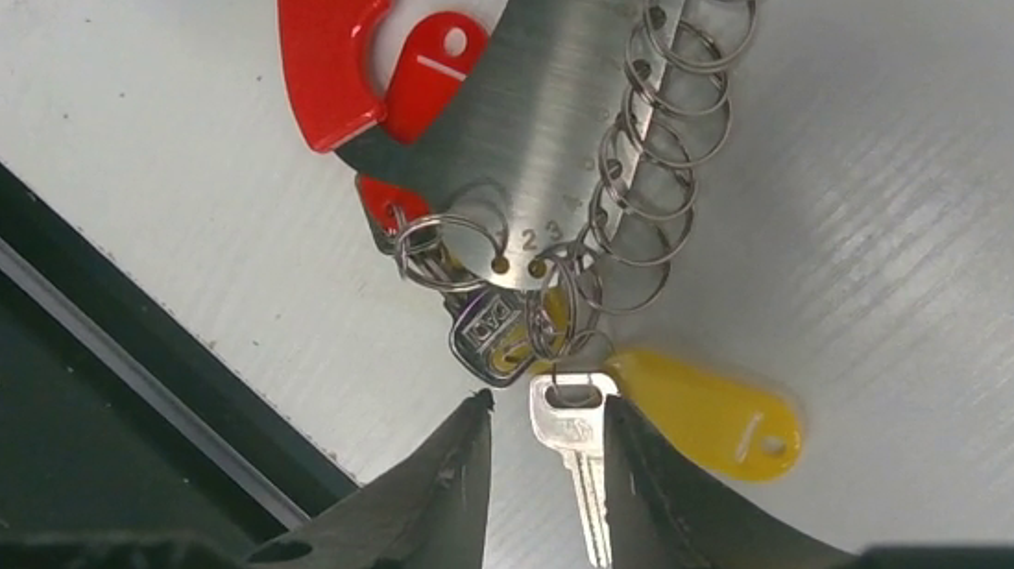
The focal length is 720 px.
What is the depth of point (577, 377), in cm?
16.6
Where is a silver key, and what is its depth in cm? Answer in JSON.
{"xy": [569, 427], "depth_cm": 17.0}
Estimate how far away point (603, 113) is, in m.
0.152
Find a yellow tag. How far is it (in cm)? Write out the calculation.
Position in the image: (728, 427)
Edge pixels: (620, 389), (798, 451)
Apparent size = √((798 − 620)² + (451 − 389)²) = 188 px
Real size ≈ 4.2 cm
Distance = focal length × real size / apparent size = 720 × 4.2 / 188 = 16.1 cm
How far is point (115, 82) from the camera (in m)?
0.179
